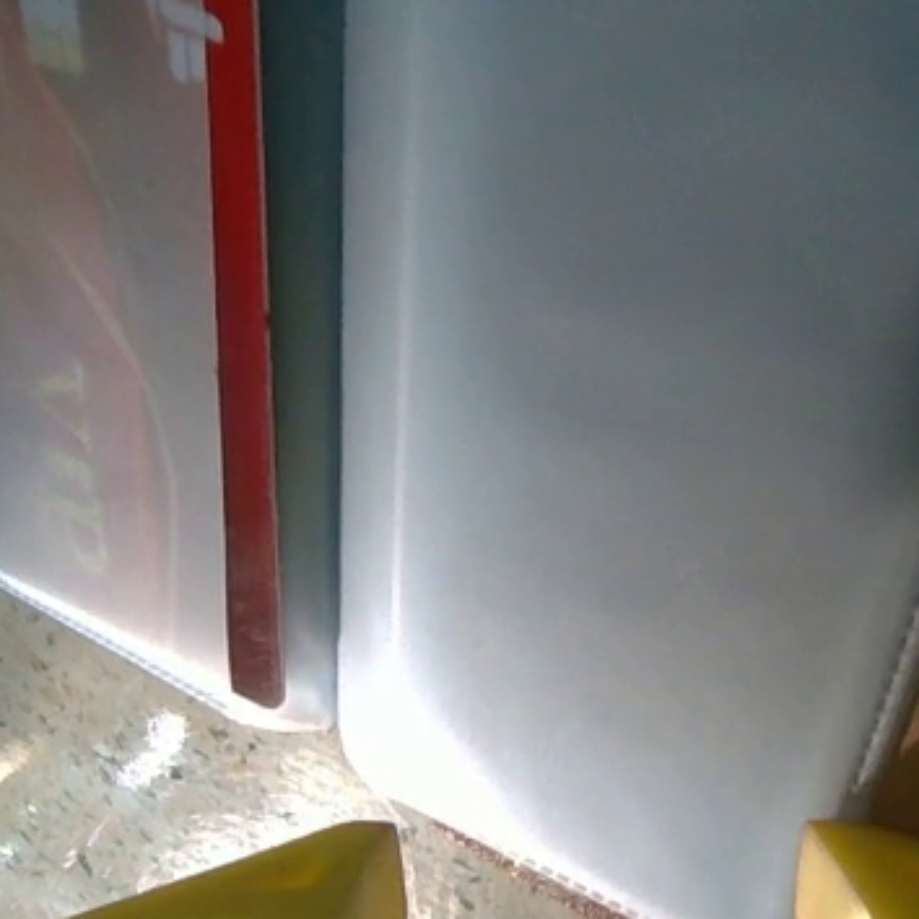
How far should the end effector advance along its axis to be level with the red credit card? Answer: 3.8cm.
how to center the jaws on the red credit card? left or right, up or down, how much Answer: 5.1cm to the left, 7.0cm up.
